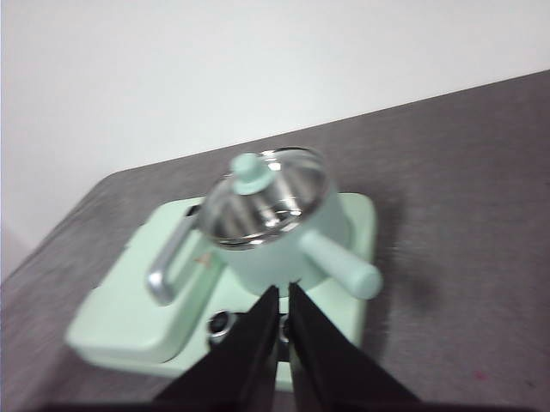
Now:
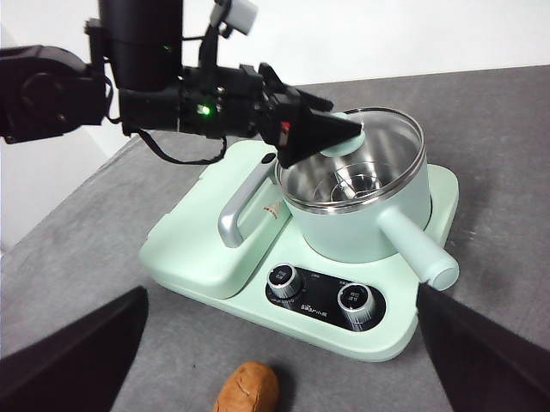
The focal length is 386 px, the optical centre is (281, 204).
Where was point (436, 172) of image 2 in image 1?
[352, 199]
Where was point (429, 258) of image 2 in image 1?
[350, 268]
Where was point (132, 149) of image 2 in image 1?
[59, 234]
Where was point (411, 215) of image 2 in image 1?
[332, 236]
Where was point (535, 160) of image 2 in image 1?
[436, 176]
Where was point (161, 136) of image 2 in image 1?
[90, 216]
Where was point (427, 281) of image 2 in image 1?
[356, 294]
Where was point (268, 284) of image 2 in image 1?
[206, 334]
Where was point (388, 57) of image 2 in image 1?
[297, 111]
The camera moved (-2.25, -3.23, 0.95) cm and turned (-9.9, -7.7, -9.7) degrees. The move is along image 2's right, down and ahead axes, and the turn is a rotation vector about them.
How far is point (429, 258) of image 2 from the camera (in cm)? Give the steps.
Match in image 1: (350, 268)
Lens distortion: small
Without the rotation = (350, 268) rotated by (9.9, 7.7, 9.7) degrees = (397, 217)
Shift in y = 217 − 258 = -41 px
Pixels from centre = 217 − 204 = 13 px
Depth = (focal length × move down − pixels from centre × move ahead) ÷ shift = (386 × (-3.23) − 13 × 0.95) ÷ (-41) = (-1246.78 − 12.35) ÷ (-41) = -1259.13 ÷ (-41) = 30.7 cm
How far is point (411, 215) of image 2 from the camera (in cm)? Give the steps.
Match in image 1: (332, 236)
Lens distortion: small
Without the rotation = (332, 236) rotated by (9.9, 7.7, 9.7) degrees = (385, 182)
Shift in y = 182 − 215 = -33 px
Pixels from centre = 182 − 204 = -22 px
Depth = (focal length × move down − pixels from centre × move ahead) ÷ shift = (386 × (-3.23) − (-22) × 0.95) ÷ (-33) = (-1246.78 − (-20.9)) ÷ (-33) = -1225.88 ÷ (-33) = 37.1 cm
